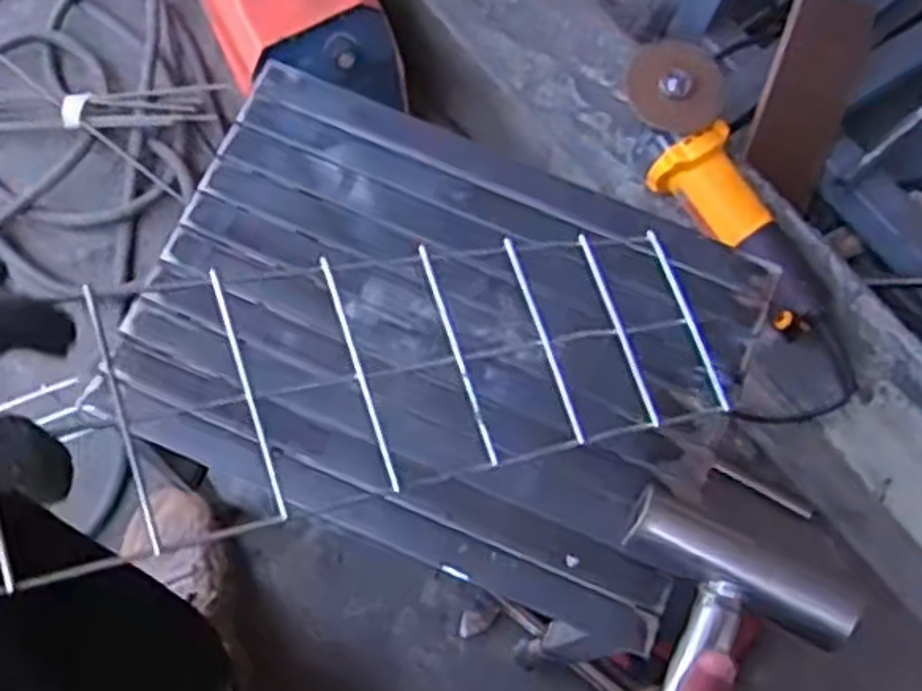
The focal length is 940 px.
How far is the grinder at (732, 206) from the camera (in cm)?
86.4
